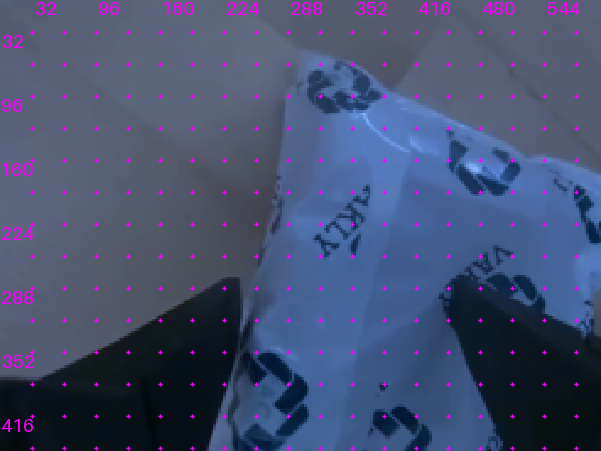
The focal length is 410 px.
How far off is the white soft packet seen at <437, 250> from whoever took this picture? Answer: about 0.095 m
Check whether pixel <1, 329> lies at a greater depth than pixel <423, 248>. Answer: yes
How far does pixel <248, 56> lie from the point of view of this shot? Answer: about 0.116 m
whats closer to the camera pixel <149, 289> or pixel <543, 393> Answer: pixel <543, 393>
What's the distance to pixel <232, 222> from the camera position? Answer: about 0.123 m
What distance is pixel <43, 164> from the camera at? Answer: about 0.111 m
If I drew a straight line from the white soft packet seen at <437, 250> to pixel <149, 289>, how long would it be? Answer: about 0.082 m
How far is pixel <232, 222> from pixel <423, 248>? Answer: about 0.057 m
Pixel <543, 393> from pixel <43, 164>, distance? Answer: about 0.128 m
